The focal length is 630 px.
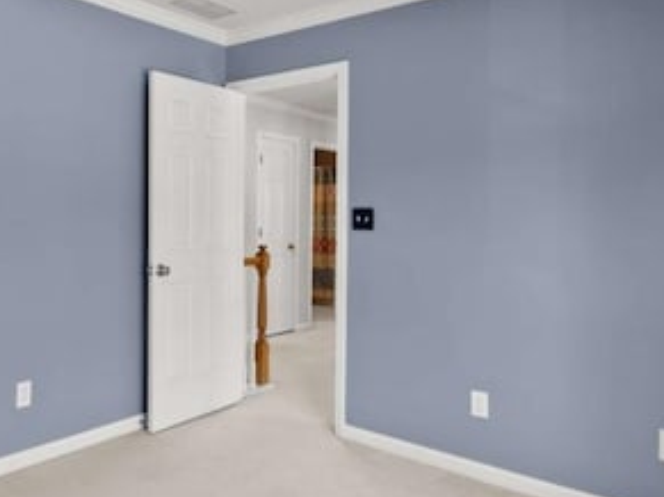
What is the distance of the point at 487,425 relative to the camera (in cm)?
339

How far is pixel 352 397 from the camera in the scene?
3763 mm

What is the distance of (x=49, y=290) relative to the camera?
300 cm

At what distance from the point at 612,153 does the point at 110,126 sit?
95.2 inches

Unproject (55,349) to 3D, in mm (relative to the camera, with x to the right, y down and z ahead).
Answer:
(-1422, 527, 3068)

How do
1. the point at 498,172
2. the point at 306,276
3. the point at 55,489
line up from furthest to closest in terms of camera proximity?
the point at 306,276 > the point at 498,172 > the point at 55,489

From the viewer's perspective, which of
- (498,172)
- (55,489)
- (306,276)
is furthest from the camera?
(306,276)

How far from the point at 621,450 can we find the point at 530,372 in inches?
17.2

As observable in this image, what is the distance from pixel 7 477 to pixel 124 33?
240cm

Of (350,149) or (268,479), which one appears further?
(350,149)

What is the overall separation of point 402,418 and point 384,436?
0.52 feet

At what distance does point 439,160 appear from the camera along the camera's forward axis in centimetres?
344

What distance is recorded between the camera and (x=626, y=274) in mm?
3044

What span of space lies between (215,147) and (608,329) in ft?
7.45

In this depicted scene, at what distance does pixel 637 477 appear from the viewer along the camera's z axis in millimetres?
3073

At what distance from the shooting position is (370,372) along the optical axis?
146 inches

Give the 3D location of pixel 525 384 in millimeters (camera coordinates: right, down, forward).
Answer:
(846, 611, 3283)

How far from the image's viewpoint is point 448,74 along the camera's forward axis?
133 inches

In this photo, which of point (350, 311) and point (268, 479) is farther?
point (350, 311)

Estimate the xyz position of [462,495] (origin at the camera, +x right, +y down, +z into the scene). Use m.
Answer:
(0.54, 1.11, 3.19)

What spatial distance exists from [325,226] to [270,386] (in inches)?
157

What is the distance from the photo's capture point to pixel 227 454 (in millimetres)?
3358
